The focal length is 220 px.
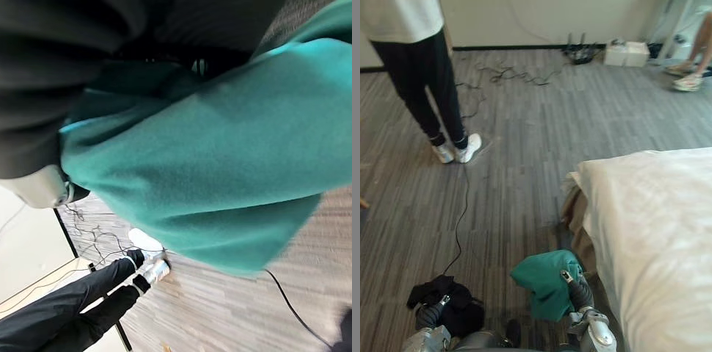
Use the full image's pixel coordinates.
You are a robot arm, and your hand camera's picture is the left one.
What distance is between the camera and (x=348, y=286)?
2.550ft

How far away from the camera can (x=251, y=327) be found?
3.556 feet

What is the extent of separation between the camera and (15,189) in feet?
0.433

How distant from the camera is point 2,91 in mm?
65

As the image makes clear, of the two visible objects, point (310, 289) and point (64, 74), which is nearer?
point (64, 74)

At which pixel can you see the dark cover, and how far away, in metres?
(12, 88), 0.065 metres

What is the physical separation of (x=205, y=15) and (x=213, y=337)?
1.561m

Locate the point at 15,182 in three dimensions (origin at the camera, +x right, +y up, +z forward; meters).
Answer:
(-0.096, -0.004, 0.124)

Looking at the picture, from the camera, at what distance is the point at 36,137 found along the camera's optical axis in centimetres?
9.4

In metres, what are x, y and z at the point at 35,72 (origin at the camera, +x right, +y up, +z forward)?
(-0.043, 0.032, 0.064)

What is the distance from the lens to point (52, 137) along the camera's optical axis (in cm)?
11.0

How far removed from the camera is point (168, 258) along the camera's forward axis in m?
1.337

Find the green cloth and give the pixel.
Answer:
(232, 154)

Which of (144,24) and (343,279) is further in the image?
(343,279)

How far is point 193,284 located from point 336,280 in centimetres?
69.9

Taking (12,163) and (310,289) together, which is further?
(310,289)

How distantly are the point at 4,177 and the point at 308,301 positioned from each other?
1086 millimetres

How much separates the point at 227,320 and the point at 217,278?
0.258 meters

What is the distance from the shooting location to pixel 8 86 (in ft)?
0.211
